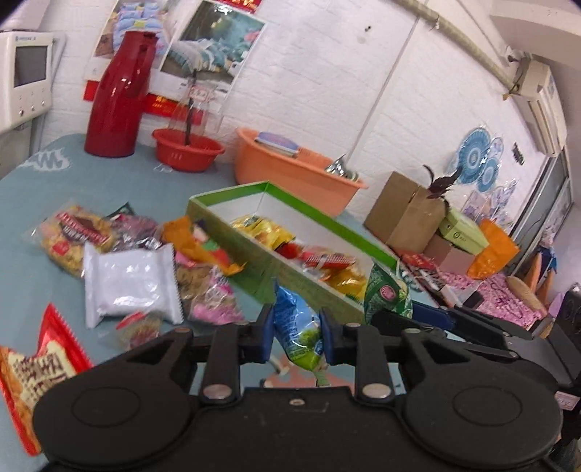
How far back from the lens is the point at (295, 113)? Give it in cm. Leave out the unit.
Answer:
71.1
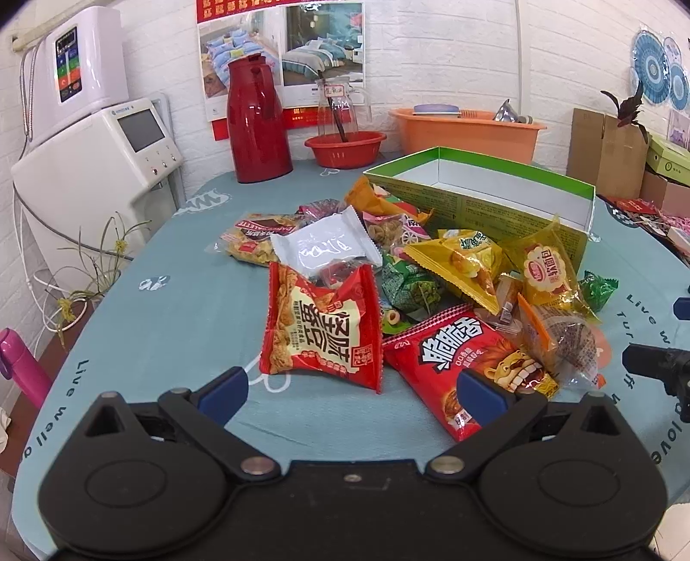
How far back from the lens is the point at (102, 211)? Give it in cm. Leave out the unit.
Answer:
54.1
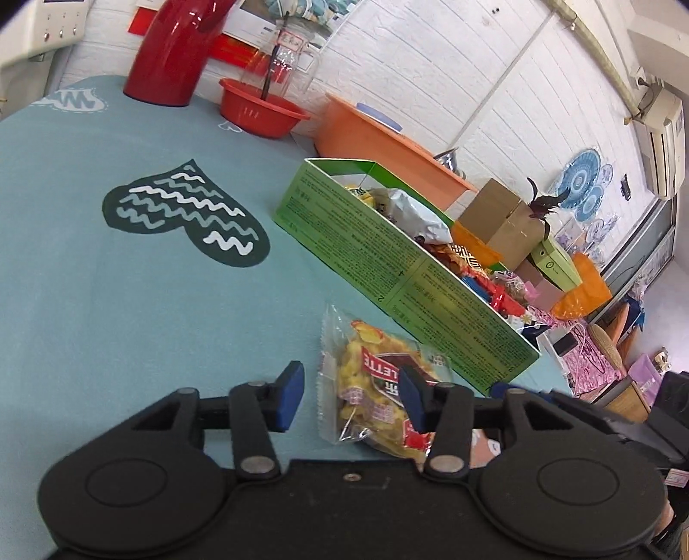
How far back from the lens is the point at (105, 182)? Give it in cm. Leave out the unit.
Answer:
19.7
